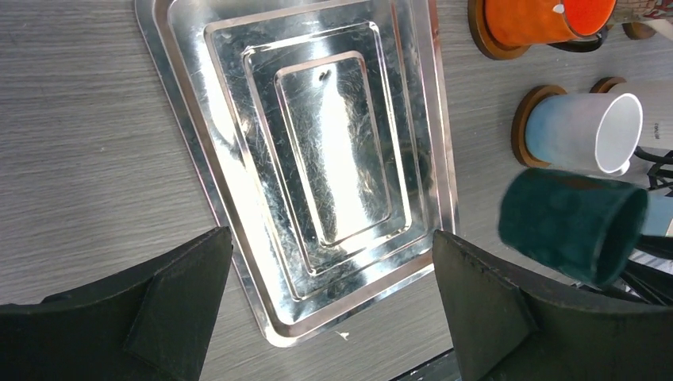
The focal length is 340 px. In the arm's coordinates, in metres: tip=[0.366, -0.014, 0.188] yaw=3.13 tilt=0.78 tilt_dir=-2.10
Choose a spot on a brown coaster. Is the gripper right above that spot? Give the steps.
Brown coaster: pixel (540, 93)
Where the gripper would land: (247, 175)
Gap right in the picture ≈ 0.369 m
Gap up in the picture ≈ 0.081 m
Picture right, in the arm's axes = (cos(yaw), sin(yaw)) = (cos(3.13), sin(3.13)) = (-1.000, 0.012)
Picture up, in the arm's axes = (-sin(yaw), cos(yaw)) = (-0.012, -1.000)
Move = gap right × picture right + gap up × picture up = 0.369 × (-1.000, 0.012) + 0.081 × (-0.012, -1.000) = (-0.370, -0.077) m
Target = tip + move = (0.366, -0.014) + (-0.370, -0.077) = (-0.004, -0.091) m
Length of the move = √((-0.370)² + (-0.077)²) = 0.378 m
Lined up (within 0.02 m)? 0.378 ≥ 0.02, so no
